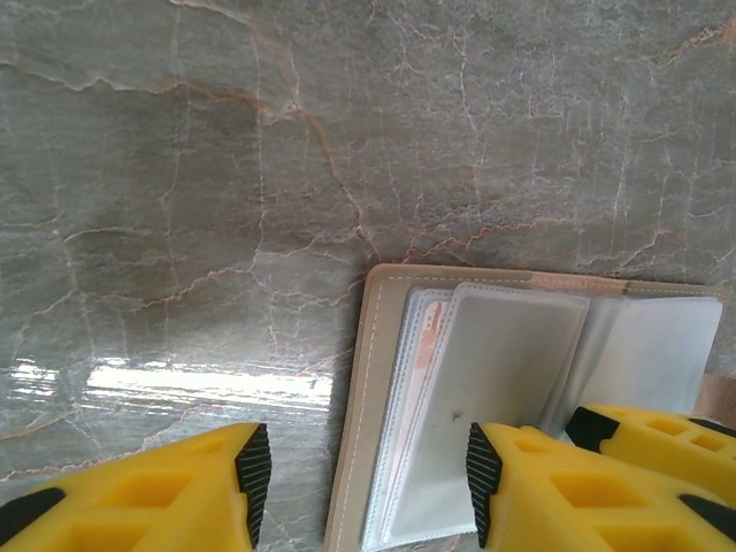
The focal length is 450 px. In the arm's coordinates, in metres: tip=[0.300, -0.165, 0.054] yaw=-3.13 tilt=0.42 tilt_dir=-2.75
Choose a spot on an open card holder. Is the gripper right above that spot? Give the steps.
Open card holder: pixel (374, 345)
Spot straight below the gripper: (312, 356)
Offset right in the picture ≈ 0.019 m
Offset up in the picture ≈ 0.001 m
Picture right, in the arm's axes = (cos(yaw), sin(yaw)) = (cos(-3.13), sin(-3.13)) = (-1.000, -0.012)
Picture up, in the arm's axes = (-sin(yaw), cos(yaw)) = (0.012, -1.000)
Move = offset right · picture right + offset up · picture up = 0.019 · (-1.000, -0.012) + 0.001 · (0.012, -1.000) = (-0.019, -0.001) m
Target = tip + move = (0.300, -0.165) + (-0.019, -0.001) = (0.281, -0.166) m
Distance to move = √((-0.019)² + (-0.001)²) = 0.019 m
Lined up (within 0.02 m)? 0.019 < 0.02, so yes
